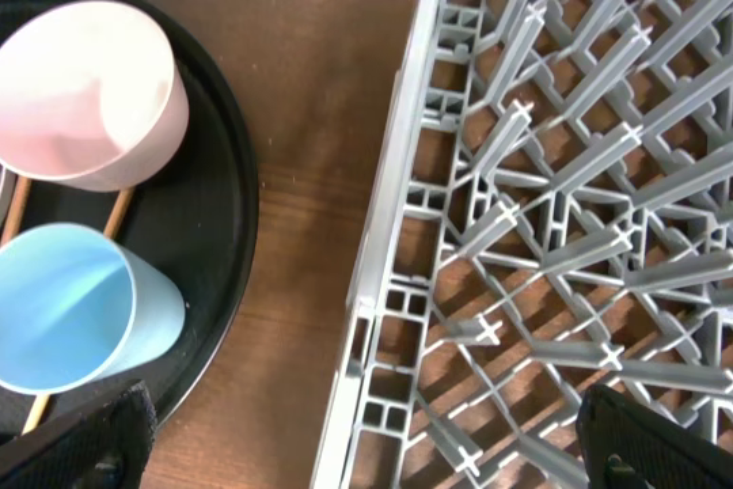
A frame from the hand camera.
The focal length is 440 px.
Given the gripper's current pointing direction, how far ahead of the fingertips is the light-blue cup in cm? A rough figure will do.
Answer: roughly 15 centimeters
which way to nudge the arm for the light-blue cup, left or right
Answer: left
